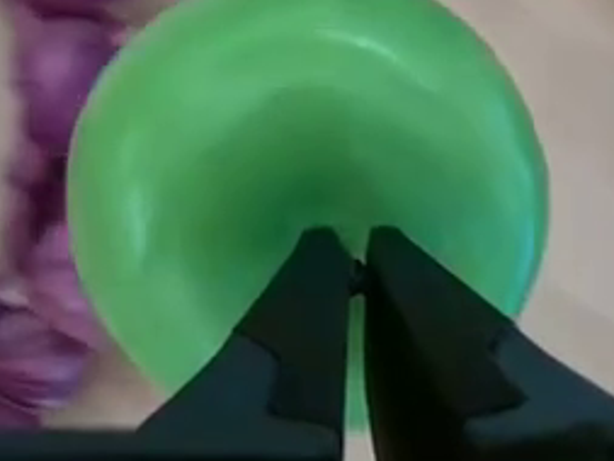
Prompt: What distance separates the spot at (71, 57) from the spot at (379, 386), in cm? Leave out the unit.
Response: 19.7

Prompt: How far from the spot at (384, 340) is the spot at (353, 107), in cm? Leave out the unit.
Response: 3.7

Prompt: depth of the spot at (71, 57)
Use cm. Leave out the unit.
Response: 24.8

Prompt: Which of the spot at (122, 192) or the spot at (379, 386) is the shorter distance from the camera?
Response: spot at (379, 386)

